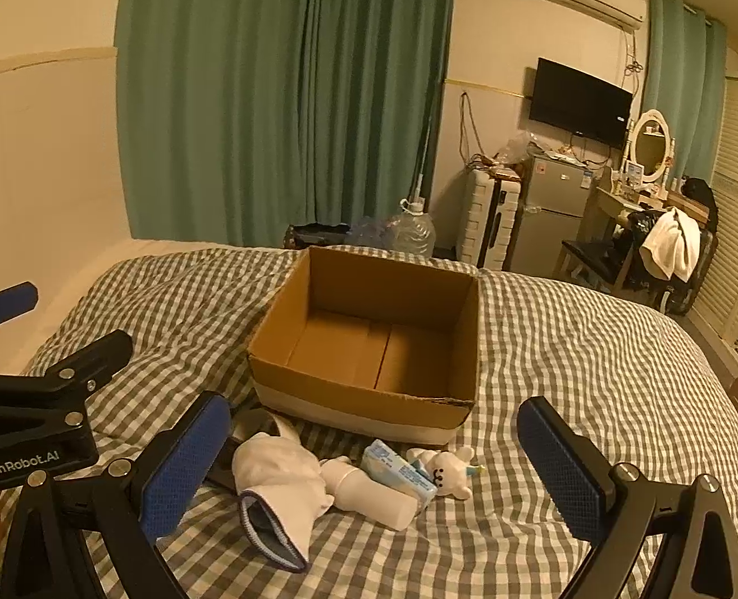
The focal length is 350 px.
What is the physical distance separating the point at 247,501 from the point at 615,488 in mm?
203

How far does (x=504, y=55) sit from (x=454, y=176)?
89.1cm

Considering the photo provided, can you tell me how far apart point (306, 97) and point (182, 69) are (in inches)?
42.48

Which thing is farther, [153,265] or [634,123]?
[634,123]

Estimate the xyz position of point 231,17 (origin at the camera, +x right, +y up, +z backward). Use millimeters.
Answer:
(-626, 1260, -1065)

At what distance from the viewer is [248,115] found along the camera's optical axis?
1.504m

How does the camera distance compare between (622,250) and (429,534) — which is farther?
(622,250)

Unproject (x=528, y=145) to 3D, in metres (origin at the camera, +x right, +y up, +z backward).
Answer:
(0.969, 0.932, -1.788)

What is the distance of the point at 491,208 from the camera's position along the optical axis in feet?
5.943

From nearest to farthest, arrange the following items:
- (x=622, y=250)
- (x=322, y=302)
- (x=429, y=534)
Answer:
(x=429, y=534), (x=322, y=302), (x=622, y=250)

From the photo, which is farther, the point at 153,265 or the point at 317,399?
the point at 153,265

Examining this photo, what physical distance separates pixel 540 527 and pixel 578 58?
242.5cm

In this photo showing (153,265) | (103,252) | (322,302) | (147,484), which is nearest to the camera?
(147,484)

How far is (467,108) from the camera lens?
184.5 cm

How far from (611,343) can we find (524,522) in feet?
1.272

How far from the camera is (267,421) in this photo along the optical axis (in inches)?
13.24

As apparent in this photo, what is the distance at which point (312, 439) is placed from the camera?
359 mm

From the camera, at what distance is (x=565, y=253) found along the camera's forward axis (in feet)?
5.467

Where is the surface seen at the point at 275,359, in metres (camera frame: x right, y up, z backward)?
(-0.108, -0.069, -0.384)

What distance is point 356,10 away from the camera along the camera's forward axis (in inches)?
60.71

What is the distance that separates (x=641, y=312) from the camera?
23.12 inches

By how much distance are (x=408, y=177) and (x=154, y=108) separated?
159.5cm

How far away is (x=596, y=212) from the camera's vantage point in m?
1.757
